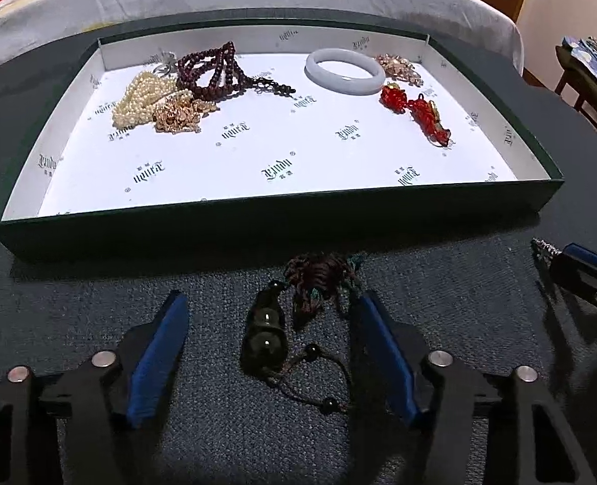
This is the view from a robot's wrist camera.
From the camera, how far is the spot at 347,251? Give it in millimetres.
148 mm

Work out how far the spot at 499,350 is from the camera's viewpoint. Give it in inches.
5.0 in

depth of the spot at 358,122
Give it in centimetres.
20.5 cm

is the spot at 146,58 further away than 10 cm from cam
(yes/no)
yes

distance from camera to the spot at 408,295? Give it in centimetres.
13.9 cm

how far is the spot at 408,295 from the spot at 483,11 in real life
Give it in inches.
25.0 in

